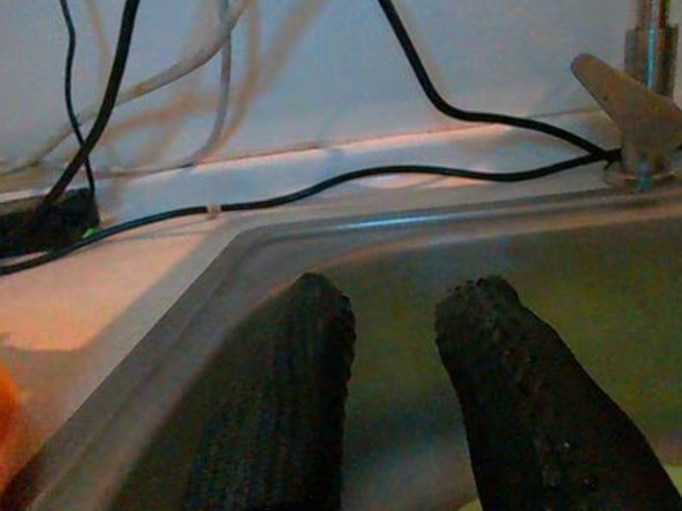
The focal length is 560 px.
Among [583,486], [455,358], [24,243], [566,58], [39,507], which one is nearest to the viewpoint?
[583,486]

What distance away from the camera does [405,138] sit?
15.54 inches

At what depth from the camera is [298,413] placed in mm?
67

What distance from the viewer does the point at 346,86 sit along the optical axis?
38.7 cm

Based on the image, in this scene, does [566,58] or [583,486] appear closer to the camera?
[583,486]

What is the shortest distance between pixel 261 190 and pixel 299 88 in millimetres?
80

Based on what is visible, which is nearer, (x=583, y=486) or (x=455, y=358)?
(x=583, y=486)

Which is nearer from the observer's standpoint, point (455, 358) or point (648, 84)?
point (455, 358)

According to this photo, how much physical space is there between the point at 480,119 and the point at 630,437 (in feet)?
0.948

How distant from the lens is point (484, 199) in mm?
358

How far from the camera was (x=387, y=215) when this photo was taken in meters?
0.351

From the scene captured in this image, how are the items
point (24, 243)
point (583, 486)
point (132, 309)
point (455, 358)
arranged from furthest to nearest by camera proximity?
1. point (24, 243)
2. point (132, 309)
3. point (455, 358)
4. point (583, 486)

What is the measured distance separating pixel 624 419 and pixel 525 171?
32.8 centimetres

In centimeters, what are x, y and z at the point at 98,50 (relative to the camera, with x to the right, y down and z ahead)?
(-16.7, -14.1, 38.7)

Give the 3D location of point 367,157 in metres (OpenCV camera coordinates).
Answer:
(0.019, -0.071, 0.402)

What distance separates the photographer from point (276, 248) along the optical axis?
0.343m

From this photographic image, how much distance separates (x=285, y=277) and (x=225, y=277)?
0.036 meters

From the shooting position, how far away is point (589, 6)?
1.100 feet

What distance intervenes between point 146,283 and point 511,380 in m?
0.293

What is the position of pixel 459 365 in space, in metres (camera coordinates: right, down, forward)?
(0.018, 0.017, 0.084)

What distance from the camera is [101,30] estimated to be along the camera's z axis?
38.2 cm

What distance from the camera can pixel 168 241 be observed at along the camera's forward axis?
388 mm

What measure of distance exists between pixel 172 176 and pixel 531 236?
269 mm
